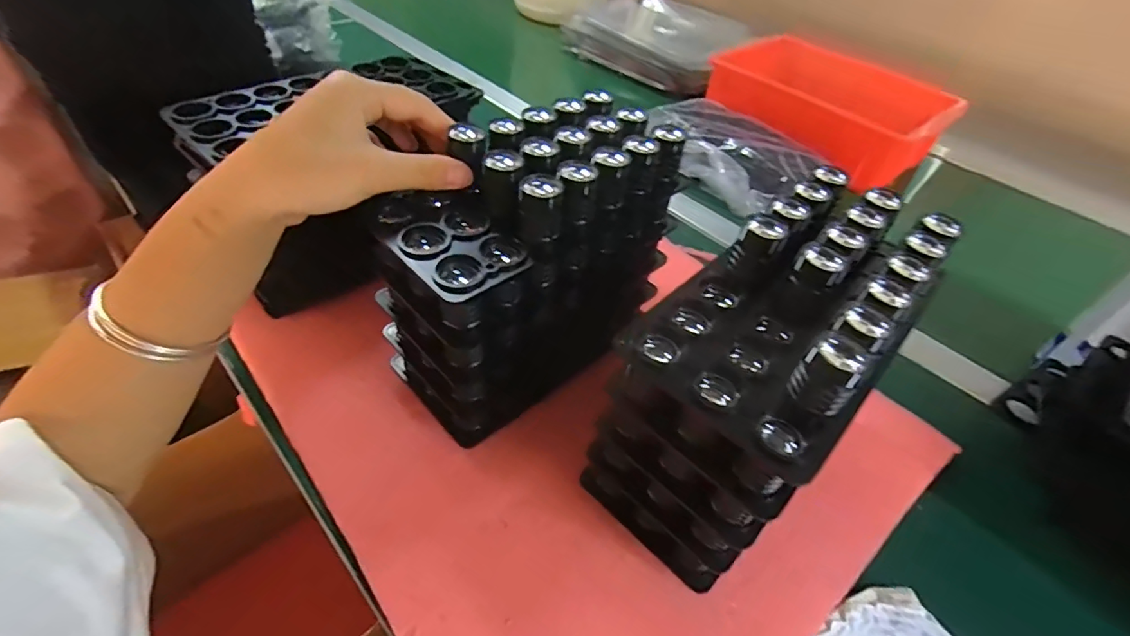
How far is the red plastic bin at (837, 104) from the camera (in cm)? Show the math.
Edge pixels: (710, 60), (932, 147)
True span ≈ 33.4 cm
Span in the image = √((932 - 710)² + (147 - 60)²) = 238 px
Focal length ≈ 510 px
Distance = focal length × true span / span in the image = 510 × 33.4 / 238 = 71.6 cm
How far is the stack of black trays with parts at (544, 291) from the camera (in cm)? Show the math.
Edge pixels: (400, 378), (679, 129)
True span ≈ 25.5 cm
Span in the image = √((679 - 400)² + (378 - 129)²) = 374 px
Distance = focal length × true span / span in the image = 510 × 25.5 / 374 = 34.8 cm
